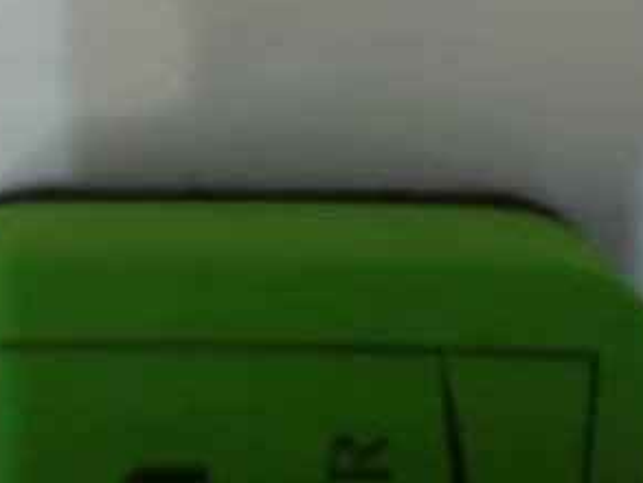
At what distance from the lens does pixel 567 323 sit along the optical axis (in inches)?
3.62

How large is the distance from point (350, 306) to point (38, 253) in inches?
0.83

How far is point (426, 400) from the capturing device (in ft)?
0.301

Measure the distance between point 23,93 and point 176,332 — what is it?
0.107 ft

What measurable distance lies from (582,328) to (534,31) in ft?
0.101

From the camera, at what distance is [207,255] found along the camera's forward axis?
0.294 feet

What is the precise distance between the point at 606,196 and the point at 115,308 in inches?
1.90

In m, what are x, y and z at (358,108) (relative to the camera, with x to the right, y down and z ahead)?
(0.003, -0.011, 0.114)

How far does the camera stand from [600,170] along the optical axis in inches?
4.59

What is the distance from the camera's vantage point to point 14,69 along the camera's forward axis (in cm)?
11.1

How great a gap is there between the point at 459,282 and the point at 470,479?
14 millimetres

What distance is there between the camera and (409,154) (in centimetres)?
11.5

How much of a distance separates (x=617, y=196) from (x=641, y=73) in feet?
0.035

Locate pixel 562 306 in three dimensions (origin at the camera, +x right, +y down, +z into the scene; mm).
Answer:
(16, 4, 92)

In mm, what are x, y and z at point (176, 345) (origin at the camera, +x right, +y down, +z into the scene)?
(-10, 7, 89)

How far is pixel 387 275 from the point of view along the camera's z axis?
9.0 cm

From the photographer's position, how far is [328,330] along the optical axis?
0.296 ft

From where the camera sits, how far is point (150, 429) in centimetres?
9.0
